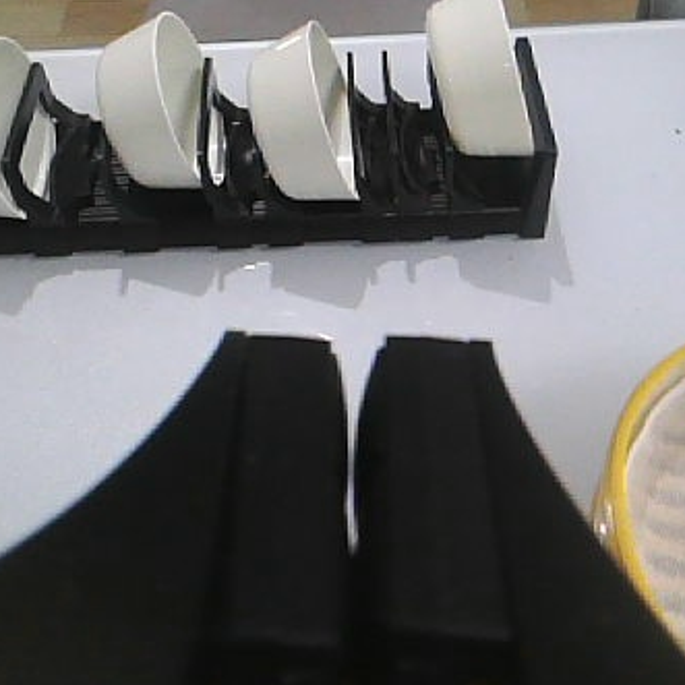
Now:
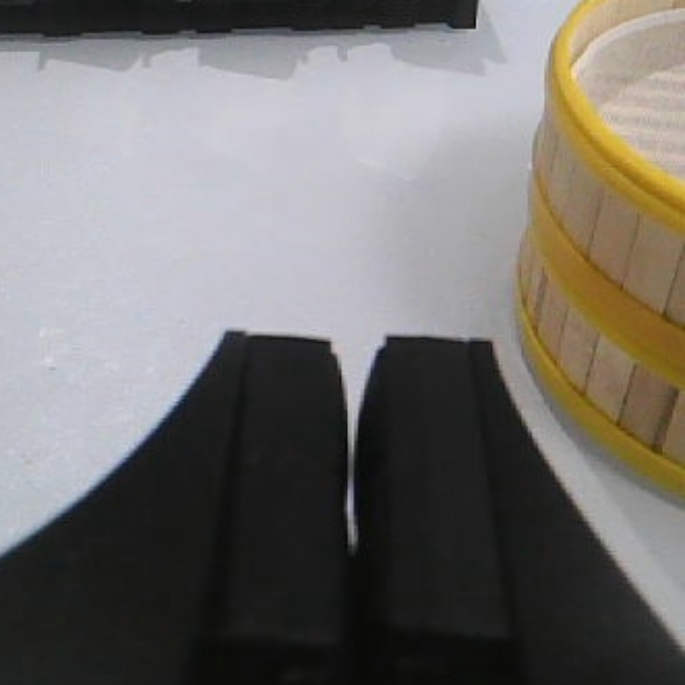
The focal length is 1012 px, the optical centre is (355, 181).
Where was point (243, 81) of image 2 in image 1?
[312, 311]
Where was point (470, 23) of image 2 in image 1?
[539, 233]
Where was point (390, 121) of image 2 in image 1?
hidden
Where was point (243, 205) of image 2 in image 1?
hidden
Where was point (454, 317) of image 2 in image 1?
hidden
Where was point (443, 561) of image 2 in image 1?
on the gripper
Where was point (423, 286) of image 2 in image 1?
hidden
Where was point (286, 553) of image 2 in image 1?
on the gripper
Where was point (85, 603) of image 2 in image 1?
on the gripper
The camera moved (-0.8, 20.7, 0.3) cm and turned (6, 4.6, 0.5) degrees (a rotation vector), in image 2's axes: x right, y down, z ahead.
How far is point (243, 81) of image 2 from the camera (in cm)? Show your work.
Match in image 1: (312, 311)
Lens distortion: small
Corrected for the turn = (312, 311) rotated by (-6, -4.6, -0.5) degrees = (230, 423)
Disparity in y = 423 - 81 = 342 px
Pixels from centre = 423 - 181 = 242 px
Depth = (focal length * move down - pixels from centre * move ahead) / disparity = (1012 * 20.7 - 242 * 0.3) / 342 = (20948.4 - 72.6) / 342 = 20875.8 / 342 = 61.0 cm
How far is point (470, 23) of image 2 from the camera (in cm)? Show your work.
Match in image 1: (539, 233)
Lens distortion: small
Corrected for the turn = (539, 233) rotated by (-6, -4.6, -0.5) degrees = (458, 338)
Disparity in y = 338 - 23 = 315 px
Pixels from centre = 338 - 181 = 157 px
Depth = (focal length * move down - pixels from centre * move ahead) / disparity = (1012 * 20.7 - 157 * 0.3) / 315 = (20948.4 - 47.1) / 315 = 20901.3 / 315 = 66.4 cm
